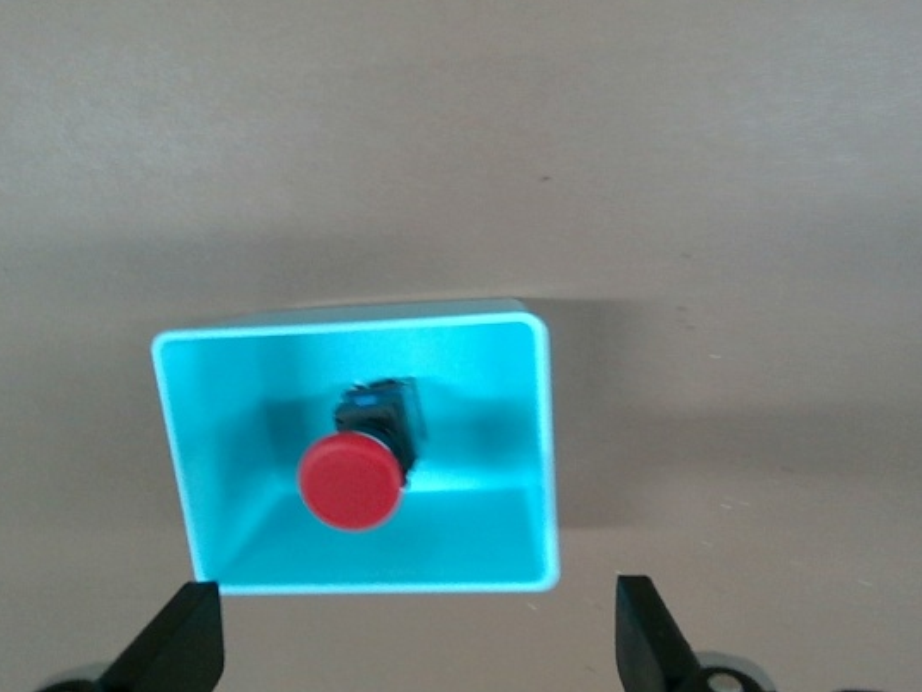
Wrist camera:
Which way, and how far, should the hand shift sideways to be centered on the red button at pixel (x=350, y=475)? left by 3.0 centimeters
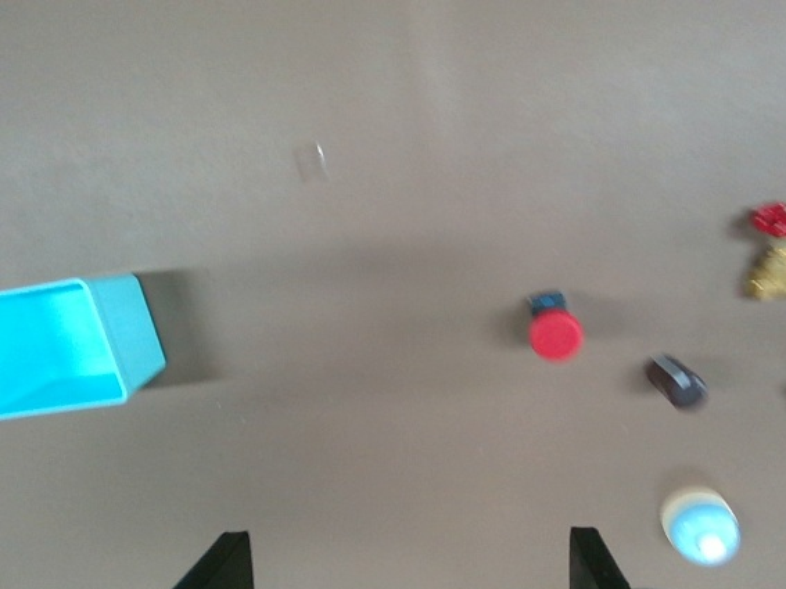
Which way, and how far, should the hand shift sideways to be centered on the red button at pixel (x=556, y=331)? right by 9.0 centimeters
